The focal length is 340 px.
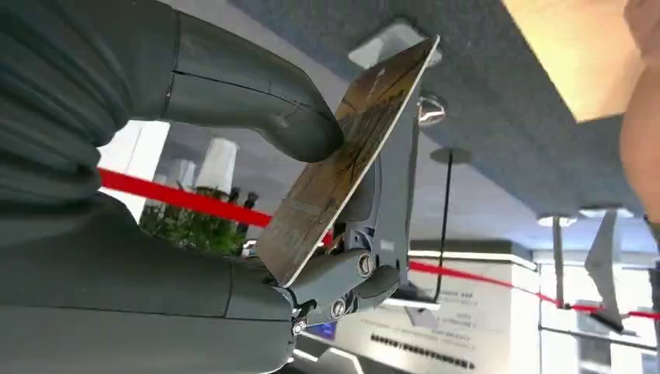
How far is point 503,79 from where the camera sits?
1.500 m

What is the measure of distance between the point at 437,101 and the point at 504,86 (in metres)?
0.315

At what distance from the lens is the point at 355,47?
1.446m

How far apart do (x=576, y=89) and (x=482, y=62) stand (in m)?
1.139

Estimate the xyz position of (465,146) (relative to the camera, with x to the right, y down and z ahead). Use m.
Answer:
(0.863, -0.277, 2.149)

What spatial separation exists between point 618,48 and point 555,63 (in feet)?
0.177

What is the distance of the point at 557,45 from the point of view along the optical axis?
349mm

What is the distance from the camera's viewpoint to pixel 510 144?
6.719 feet

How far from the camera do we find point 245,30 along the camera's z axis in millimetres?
1447

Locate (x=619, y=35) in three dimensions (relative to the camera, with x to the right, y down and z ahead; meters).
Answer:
(0.285, -0.152, 0.329)

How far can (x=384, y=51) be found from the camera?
140.4 centimetres

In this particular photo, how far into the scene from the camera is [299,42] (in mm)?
1474

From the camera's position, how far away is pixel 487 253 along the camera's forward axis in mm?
4441

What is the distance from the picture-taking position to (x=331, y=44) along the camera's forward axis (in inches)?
57.15

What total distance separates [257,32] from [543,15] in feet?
4.417

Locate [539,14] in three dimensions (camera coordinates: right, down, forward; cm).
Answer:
(20.0, -16.8, 31.9)
